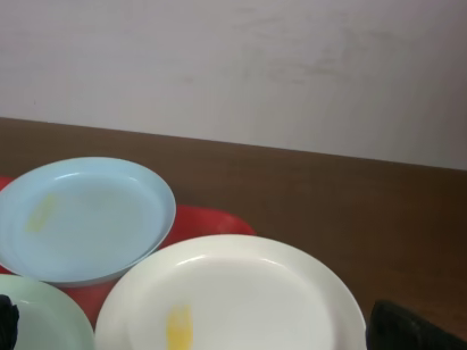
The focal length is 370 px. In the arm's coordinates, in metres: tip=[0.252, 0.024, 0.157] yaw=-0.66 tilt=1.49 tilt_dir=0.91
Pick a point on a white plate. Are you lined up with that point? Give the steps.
White plate: at (236, 291)
Going straight down, the gripper lands: below the image
Offset right in the image ~ 0.046 m
Offset up in the image ~ 0.154 m
Image right, in the arm's axes = (cos(yaw), sin(yaw)) = (cos(-0.66), sin(-0.66)) = (0.790, -0.613)
Image up, in the arm's axes = (-sin(yaw), cos(yaw)) = (0.613, 0.790)
Move = offset right * image right + offset up * image up = 0.046 * (0.790, -0.613) + 0.154 * (0.613, 0.790) = (0.131, 0.093) m
New position = tip + move = (0.252, 0.024) + (0.131, 0.093) = (0.383, 0.117) m
Distance to move = sqrt(0.131**2 + 0.093**2) = 0.161 m
Lined up (within 0.02 m)? 0.161 >= 0.02, so no
